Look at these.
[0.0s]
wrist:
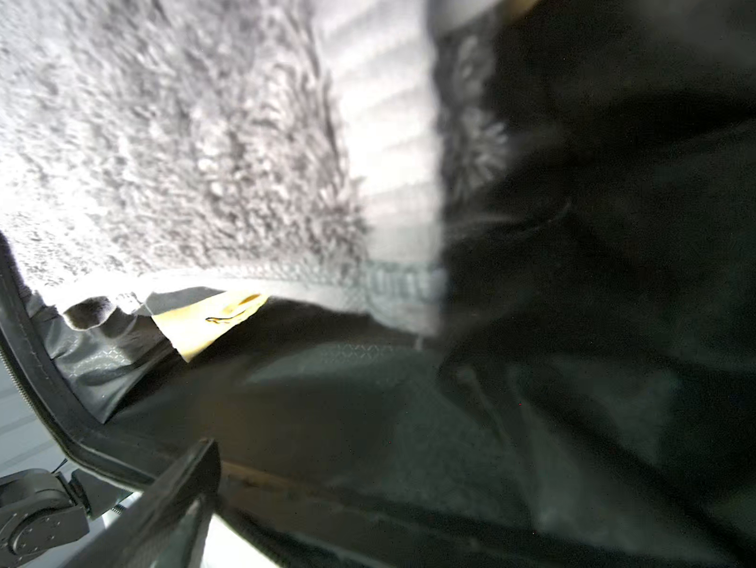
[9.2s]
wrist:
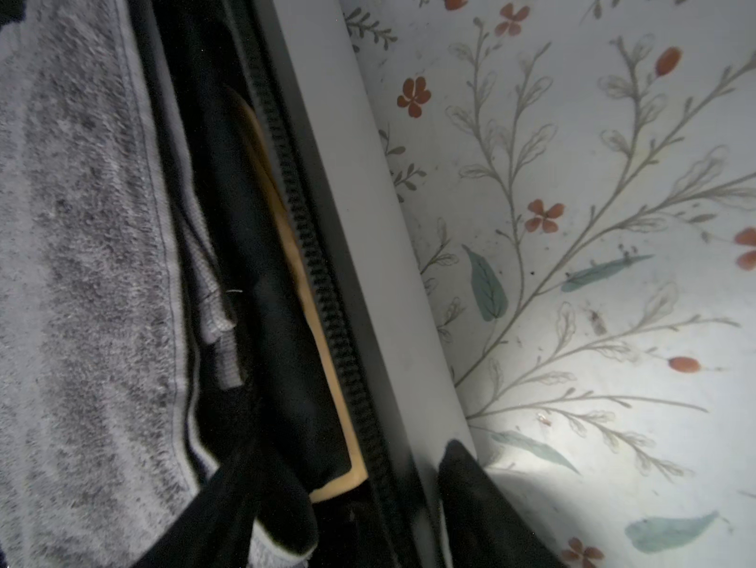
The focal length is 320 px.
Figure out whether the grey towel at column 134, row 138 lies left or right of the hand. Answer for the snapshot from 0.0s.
left
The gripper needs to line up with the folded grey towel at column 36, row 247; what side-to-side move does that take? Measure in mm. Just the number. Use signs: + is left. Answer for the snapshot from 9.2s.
115
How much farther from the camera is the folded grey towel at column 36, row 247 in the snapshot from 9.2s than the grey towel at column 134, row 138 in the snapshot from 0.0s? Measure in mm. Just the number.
53
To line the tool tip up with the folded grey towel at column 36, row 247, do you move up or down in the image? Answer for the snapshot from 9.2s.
up
